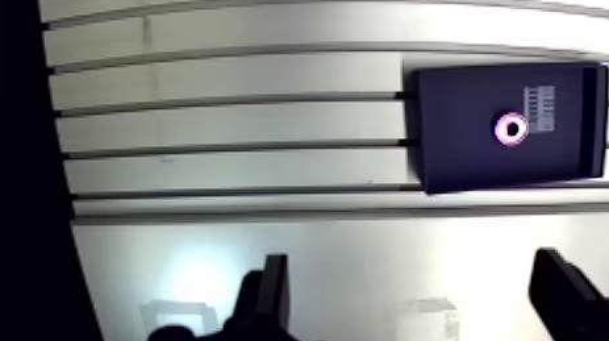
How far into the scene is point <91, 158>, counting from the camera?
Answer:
roughly 53.5 cm
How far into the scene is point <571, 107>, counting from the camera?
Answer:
roughly 48.7 cm
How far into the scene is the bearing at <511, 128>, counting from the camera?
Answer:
roughly 49.6 cm
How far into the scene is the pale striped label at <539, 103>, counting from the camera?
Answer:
roughly 48.8 cm
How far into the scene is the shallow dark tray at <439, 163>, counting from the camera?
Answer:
roughly 51.4 cm
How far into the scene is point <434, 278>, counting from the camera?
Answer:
roughly 56.3 cm
